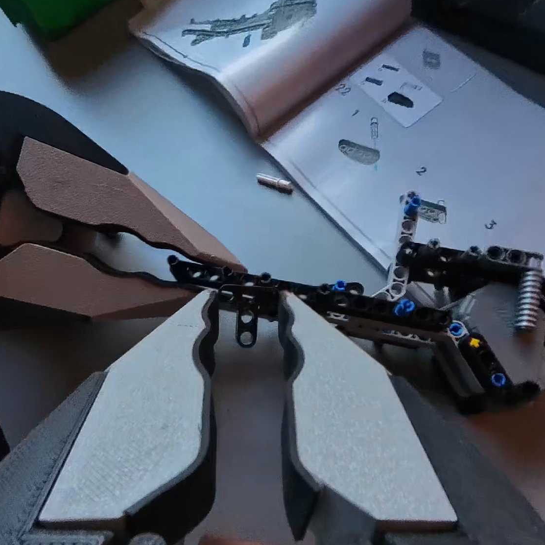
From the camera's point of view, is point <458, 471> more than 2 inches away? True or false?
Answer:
True.
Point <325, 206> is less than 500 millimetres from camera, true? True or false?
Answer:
True.
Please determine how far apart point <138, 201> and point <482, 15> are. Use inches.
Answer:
Straight line: 9.1 inches.
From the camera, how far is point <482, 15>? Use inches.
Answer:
About 10.4 inches from the camera.
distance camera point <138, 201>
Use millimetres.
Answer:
Estimated at 166 millimetres.
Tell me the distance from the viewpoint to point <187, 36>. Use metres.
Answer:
The depth is 0.316 metres.
